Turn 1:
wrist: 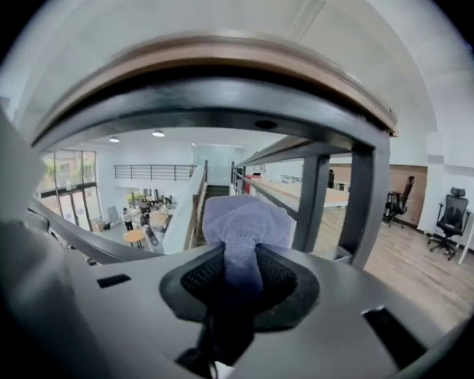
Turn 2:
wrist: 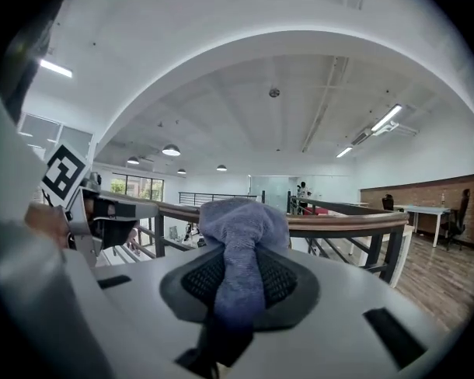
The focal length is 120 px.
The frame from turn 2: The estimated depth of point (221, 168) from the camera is 5.73 m.
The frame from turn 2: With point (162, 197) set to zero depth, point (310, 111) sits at -4.73 m.
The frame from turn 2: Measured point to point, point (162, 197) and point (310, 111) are 9.44 m apart.
